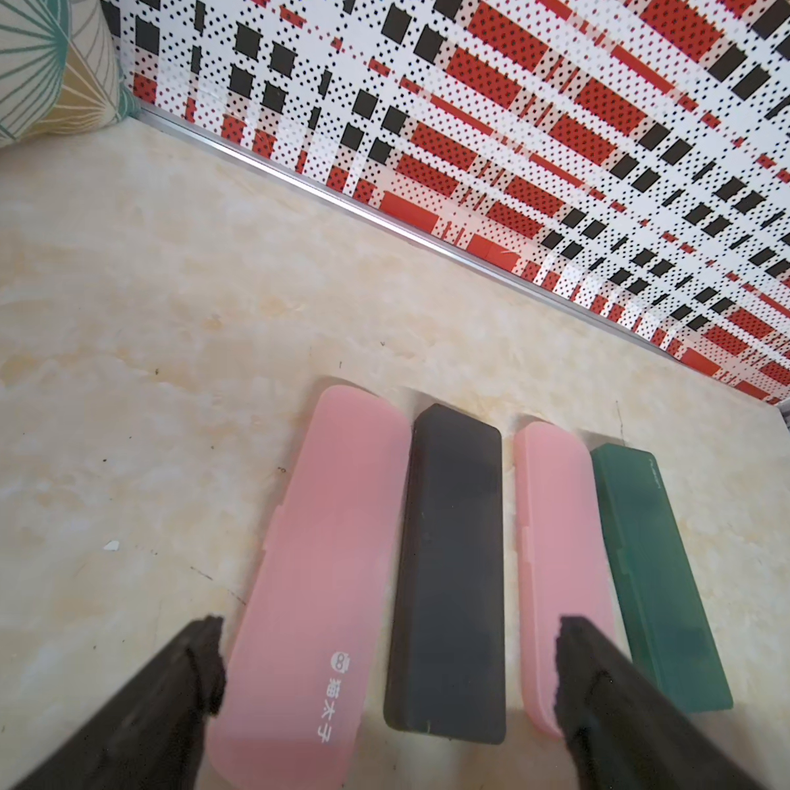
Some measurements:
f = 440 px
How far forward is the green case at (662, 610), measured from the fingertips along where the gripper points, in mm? Around 177 mm to go.
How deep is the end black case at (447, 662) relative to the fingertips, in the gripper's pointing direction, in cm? It's 10.0 cm.
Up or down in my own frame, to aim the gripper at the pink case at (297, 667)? The gripper should go down.
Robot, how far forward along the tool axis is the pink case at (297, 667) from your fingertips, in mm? 91 mm along the approach axis.
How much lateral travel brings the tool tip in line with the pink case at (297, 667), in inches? Close to 1.9 in to the left.
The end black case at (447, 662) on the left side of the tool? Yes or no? no
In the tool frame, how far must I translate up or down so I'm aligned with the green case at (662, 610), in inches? Move the gripper 8.5 in down.
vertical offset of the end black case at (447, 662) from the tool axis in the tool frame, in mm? You'd move 159 mm down.
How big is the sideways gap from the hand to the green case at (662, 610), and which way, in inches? Estimate: 8.6 in to the right.
